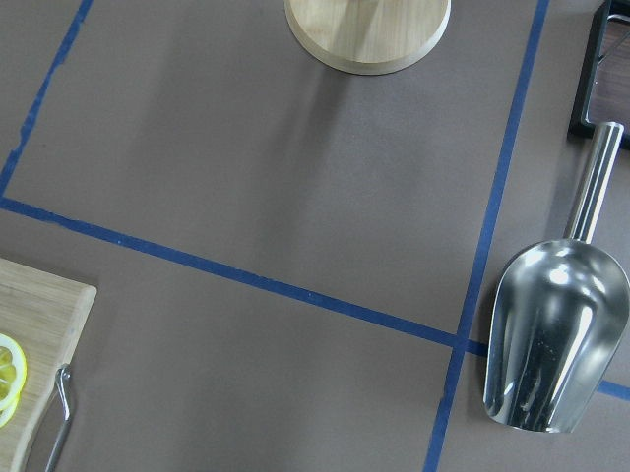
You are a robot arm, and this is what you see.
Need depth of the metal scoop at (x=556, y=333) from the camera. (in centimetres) Roughly 32.8 cm.
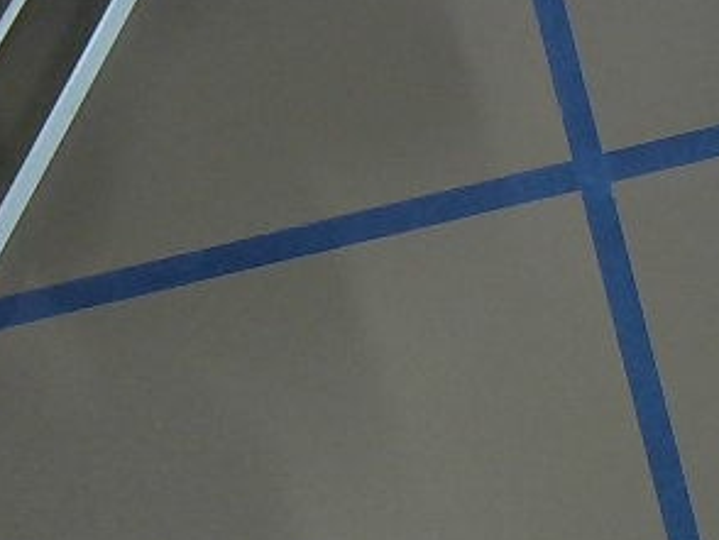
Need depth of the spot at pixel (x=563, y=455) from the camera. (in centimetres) Roughly 36.0 cm.
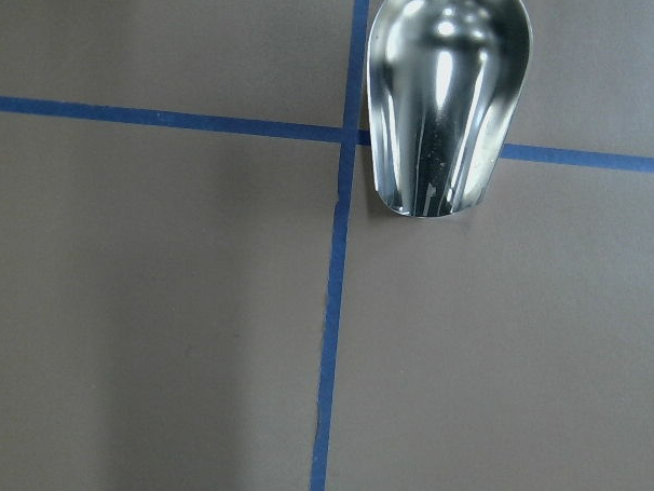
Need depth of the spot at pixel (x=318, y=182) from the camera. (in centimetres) Roughly 32.9 cm.
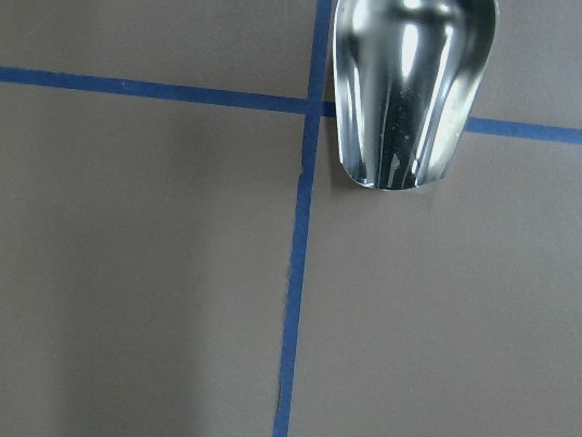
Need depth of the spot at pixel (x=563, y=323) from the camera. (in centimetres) Roughly 34.7 cm.
